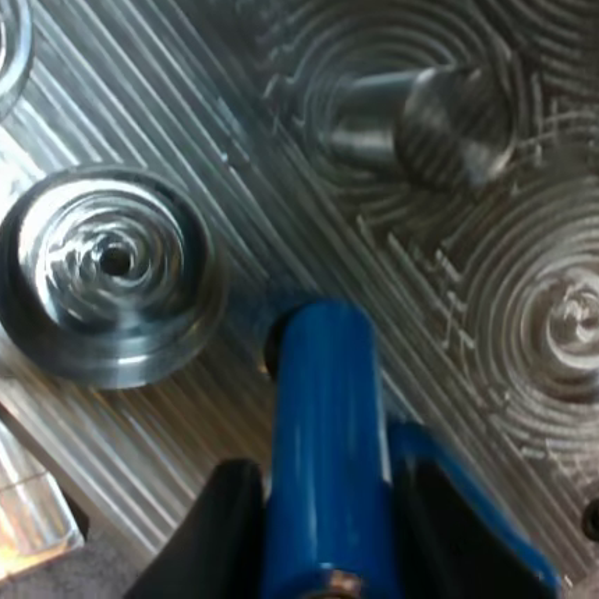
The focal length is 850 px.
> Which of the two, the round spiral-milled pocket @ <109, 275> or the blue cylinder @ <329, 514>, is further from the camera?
the round spiral-milled pocket
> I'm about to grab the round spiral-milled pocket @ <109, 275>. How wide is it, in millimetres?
39 millimetres
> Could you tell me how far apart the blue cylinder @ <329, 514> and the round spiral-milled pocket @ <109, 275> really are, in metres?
0.071 metres
